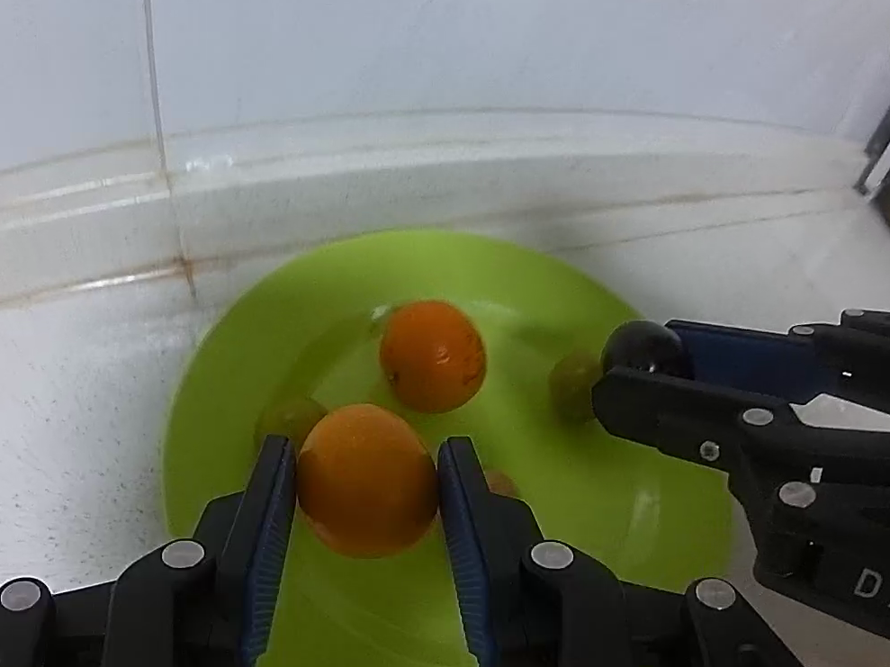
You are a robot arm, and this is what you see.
> Using the wrist camera's axes, express the position of the lime green plate seen at (370, 661) relative to the orange seen at (364, 470) as left/right, up/down and forward/back distances. I need it in mm. Count right and up and forward as positive.
(+2, -74, +36)
> Is the orange seen at (364, 470) narrower than a width of 40 mm? Return a boolean.
true
